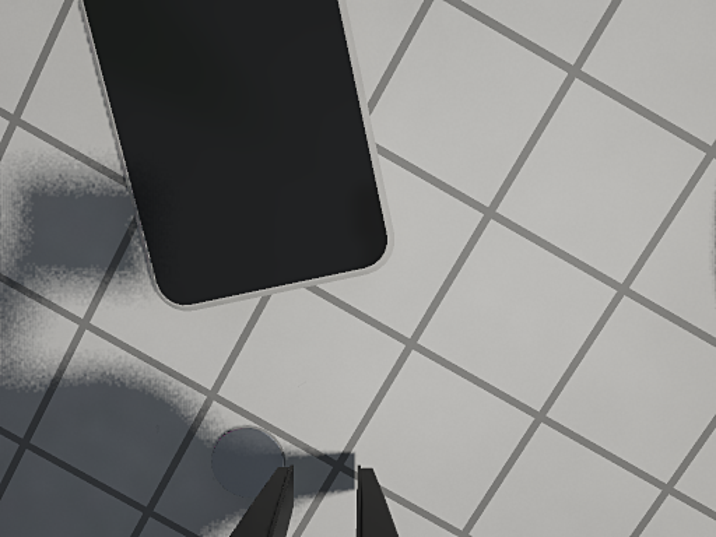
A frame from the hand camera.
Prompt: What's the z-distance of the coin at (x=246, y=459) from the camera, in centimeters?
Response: 15

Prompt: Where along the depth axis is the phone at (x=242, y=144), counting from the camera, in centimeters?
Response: 13

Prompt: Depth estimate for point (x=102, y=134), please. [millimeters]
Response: 138

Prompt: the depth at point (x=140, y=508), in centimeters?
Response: 15

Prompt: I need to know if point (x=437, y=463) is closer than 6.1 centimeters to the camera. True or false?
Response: False

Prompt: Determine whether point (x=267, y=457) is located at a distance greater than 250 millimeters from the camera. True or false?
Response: False

